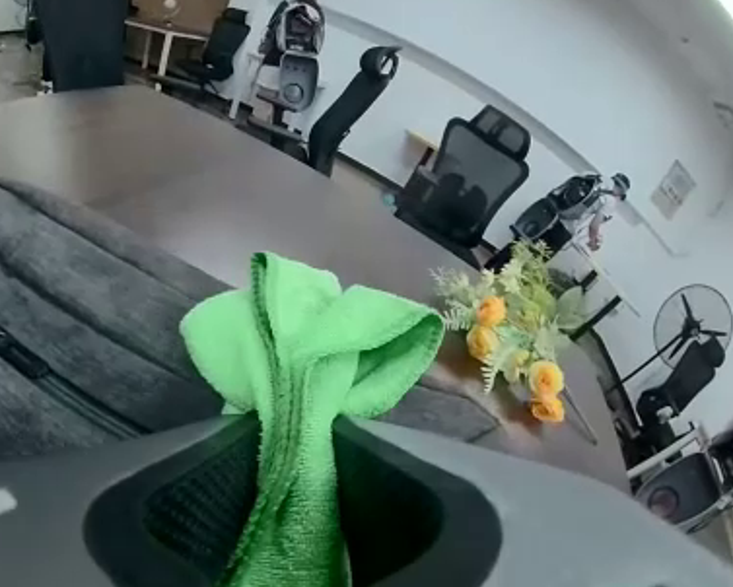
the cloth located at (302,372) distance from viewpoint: 0.094 m
